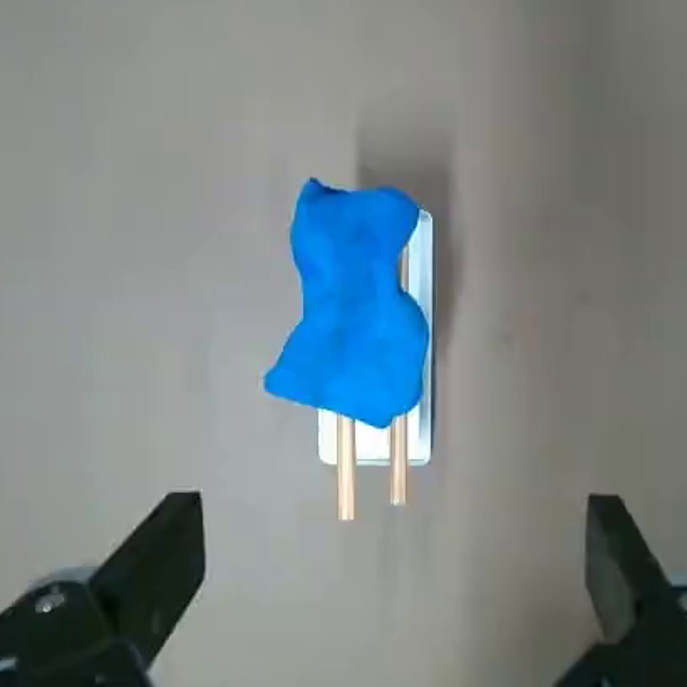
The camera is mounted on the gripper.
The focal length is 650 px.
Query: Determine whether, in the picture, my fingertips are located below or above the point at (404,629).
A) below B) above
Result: B)
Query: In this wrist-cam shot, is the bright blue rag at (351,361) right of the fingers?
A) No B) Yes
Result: A)
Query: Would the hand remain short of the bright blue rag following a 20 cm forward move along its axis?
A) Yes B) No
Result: A)
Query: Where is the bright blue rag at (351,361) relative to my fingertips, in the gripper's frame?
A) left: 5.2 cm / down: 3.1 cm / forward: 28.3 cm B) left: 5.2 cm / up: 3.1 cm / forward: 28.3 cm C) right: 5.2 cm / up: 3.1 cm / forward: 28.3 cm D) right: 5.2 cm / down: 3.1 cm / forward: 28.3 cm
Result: A)
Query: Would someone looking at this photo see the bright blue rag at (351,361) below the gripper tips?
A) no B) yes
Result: A)
